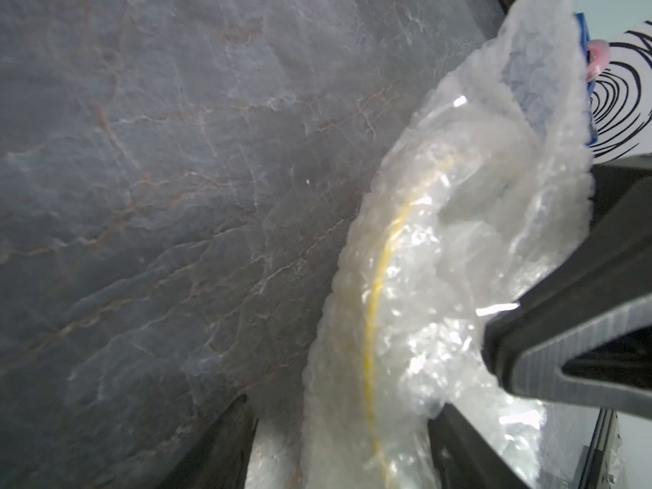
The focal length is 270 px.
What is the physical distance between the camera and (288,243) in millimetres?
113

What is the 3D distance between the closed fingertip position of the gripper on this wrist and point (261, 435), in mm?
31

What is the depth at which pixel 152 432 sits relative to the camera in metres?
0.081

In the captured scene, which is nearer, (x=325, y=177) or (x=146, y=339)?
(x=146, y=339)

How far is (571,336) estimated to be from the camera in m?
0.065

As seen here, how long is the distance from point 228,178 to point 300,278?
0.046 meters

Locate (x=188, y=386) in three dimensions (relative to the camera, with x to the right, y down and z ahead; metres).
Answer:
(-0.043, 0.042, 0.087)

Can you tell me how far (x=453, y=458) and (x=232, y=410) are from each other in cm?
6.4

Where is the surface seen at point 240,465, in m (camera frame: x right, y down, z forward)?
(-0.026, 0.063, 0.083)

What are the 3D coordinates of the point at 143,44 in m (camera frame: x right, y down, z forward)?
(-0.057, -0.059, 0.089)

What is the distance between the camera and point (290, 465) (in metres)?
0.104

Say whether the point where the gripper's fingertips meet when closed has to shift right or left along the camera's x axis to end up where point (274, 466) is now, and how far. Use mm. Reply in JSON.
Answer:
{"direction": "left", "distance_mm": 23}

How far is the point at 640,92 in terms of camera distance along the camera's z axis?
1.434 feet

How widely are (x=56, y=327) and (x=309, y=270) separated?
7.7cm

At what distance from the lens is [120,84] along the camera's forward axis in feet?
0.276

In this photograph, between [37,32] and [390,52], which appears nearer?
[37,32]

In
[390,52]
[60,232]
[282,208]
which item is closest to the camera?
[60,232]

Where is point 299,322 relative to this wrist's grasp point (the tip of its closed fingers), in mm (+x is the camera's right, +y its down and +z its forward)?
(-15, -21, 18)

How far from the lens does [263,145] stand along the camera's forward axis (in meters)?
0.110

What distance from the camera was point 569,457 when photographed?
31.8 centimetres

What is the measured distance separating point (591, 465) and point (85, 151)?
601mm

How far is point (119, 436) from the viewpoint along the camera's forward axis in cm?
7.6

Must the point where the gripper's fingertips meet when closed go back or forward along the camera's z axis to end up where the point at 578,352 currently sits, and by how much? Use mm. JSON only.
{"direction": "back", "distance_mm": 27}

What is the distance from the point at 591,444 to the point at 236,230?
1.932 feet

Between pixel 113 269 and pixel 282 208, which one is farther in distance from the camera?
pixel 282 208

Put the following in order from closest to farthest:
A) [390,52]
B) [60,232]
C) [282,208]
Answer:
[60,232] → [282,208] → [390,52]
